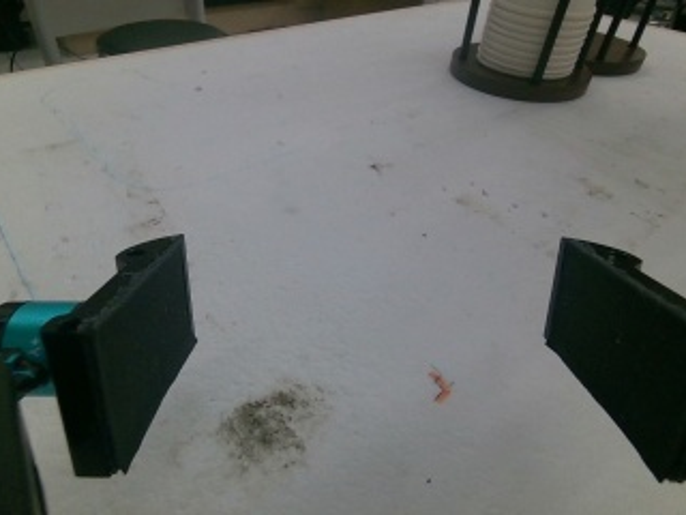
### Looking at this photo, would you say the point at column 273, row 54 is nearer to the camera than the point at column 309, row 473? Yes or no?
No.

### What distance is the point at column 185, row 320 from the camera at in inches? Leave out the unit.
4

### In the actual world, the point at column 476, row 249 is how far from the point at column 309, row 473 in inches? Leave out the unit.
5

### Which has the larger depth value, the point at column 384, row 445 or the point at column 299, row 164?
point at column 299, row 164

### If I'm looking through this camera, how far away is the point at column 239, row 230 in inches? Leave out the unit.
8

